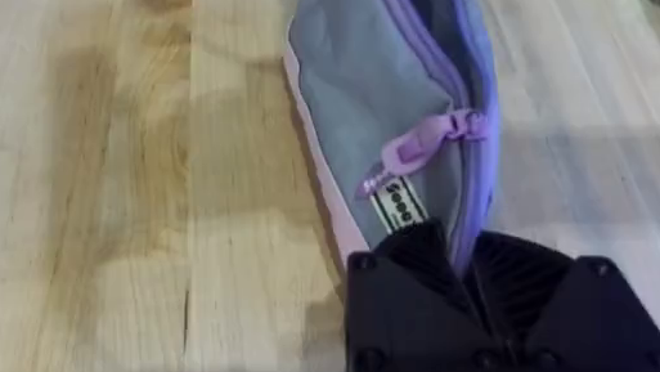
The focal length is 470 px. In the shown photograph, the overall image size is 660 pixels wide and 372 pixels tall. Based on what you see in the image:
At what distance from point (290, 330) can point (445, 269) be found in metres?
0.10

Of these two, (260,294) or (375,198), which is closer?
(375,198)

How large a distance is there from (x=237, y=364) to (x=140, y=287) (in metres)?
0.06

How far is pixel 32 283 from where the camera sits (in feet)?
0.77

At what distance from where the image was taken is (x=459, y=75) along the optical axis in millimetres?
192

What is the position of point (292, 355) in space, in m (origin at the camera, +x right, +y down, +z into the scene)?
(-0.018, 0.084, 0.228)

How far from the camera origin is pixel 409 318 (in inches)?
5.47

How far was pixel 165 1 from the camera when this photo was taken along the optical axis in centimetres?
34.0

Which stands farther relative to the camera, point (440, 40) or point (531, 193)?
point (531, 193)

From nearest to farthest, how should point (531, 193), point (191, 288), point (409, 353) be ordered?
point (409, 353)
point (191, 288)
point (531, 193)

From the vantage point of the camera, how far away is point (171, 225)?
256 millimetres

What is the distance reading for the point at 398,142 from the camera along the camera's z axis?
0.638 ft

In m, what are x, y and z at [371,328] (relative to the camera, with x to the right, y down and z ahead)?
(0.012, 0.042, 0.137)

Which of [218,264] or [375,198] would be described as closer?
[375,198]

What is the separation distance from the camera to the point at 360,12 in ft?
0.70

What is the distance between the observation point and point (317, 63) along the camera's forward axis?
229mm

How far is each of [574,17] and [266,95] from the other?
260 millimetres

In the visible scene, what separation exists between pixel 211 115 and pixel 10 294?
5.63 inches

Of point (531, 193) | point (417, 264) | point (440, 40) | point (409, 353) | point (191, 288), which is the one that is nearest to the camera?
point (409, 353)

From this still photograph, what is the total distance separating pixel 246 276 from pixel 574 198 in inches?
8.14

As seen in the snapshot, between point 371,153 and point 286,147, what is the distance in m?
0.09

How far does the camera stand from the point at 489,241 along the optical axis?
0.577ft

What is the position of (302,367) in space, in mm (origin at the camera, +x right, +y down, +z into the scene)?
(-13, 89, 226)
